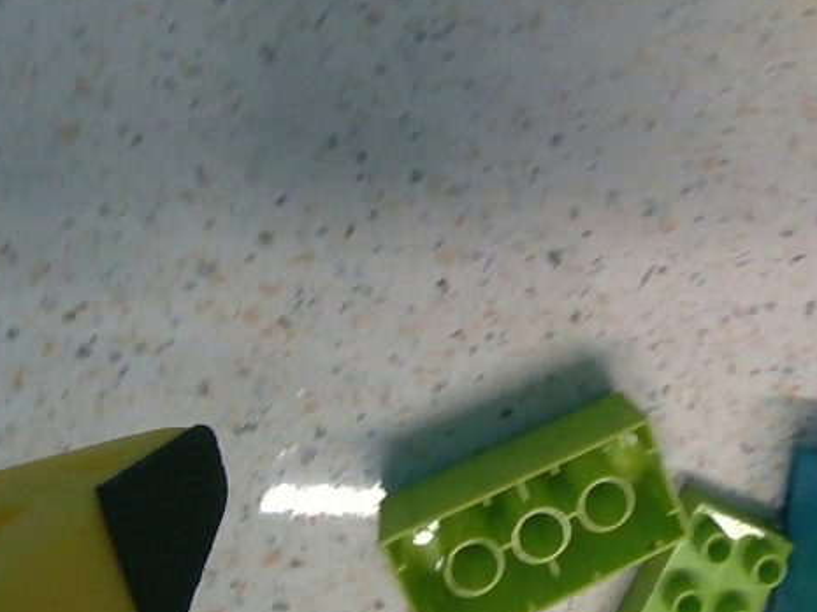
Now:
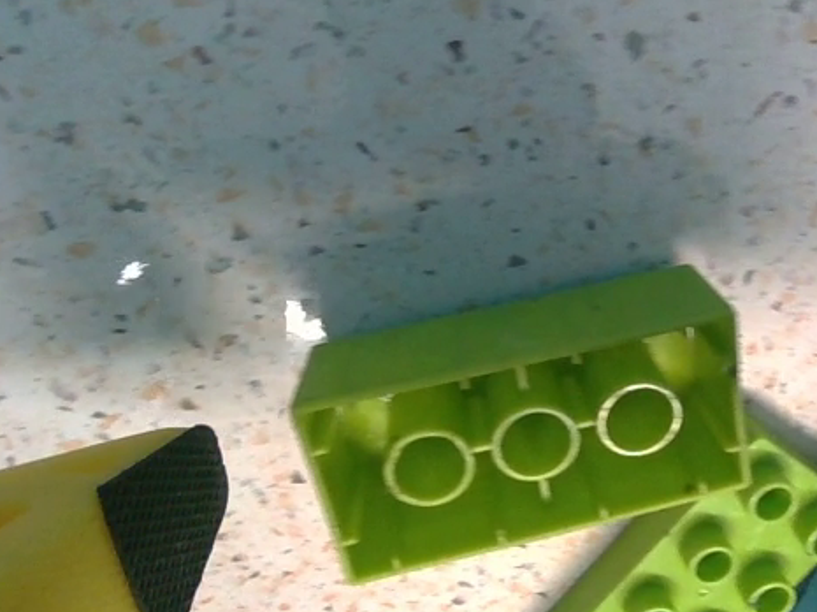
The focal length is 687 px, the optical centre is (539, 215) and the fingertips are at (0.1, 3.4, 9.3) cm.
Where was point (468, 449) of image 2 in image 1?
[498, 548]
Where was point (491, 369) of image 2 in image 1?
[503, 488]
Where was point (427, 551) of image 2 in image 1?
out of view
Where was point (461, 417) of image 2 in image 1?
[488, 528]
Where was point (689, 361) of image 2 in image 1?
[634, 456]
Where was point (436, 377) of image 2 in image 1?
[467, 500]
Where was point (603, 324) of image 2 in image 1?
[569, 443]
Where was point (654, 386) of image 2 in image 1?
[611, 478]
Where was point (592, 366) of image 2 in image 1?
[570, 473]
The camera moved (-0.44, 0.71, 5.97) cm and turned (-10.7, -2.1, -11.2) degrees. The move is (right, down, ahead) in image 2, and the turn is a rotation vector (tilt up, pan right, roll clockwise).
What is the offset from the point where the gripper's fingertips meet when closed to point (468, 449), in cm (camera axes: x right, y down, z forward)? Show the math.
Match in image 1: (498, 548)
Lens distortion: small
With the camera's turn undone = (498, 548) rotated by (10.7, 2.1, 11.2) degrees = (478, 391)
Shift in y = 391 − 449 = -58 px
Pixels from centre = 391 − 215 = 176 px
Depth = (focal length × move down − pixels from centre × move ahead) ÷ shift = (687 × 0.71 − 176 × 5.97) ÷ (-58) = (487.77 − 1050.72) ÷ (-58) = -562.95 ÷ (-58) = 9.7 cm
Right of the camera = (x − centre x) × depth ÷ focal length = (468 − 539) × 9.7 ÷ 687 = -1.0 cm
Down from the camera = (y − centre y) × depth ÷ focal length = (449 − 215) × 9.7 ÷ 687 = 3.3 cm
From the fingertips = (right, down, depth) − fingertips = (-1.0, 3.3, 9.7) − (0.1, 3.4, 9.3) = (-1.1, -0.1, 0.4) cm
Would closing now pinch that exact spot? yes
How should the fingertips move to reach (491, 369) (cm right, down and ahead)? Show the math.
Match in image 1: (503, 488)
Lens distortion: small, but the point shifts too little to triangulate reliably
Depth by eye ≈ 9.5 cm
Right of the camera = (x − centre x) × depth ÷ focal length = (491 − 539) × 9.5 ÷ 687 = -0.7 cm
Down from the camera = (y − centre y) × depth ÷ focal length = (369 − 215) × 9.5 ÷ 687 = 2.1 cm
From the fingertips = (right, down, depth) − fingertips = (-0.7, 2.1, 9.5) − (0.1, 3.4, 9.3) = (-0.8, -1.3, 0.2) cm
Would closing now pinch that exact spot? maybe
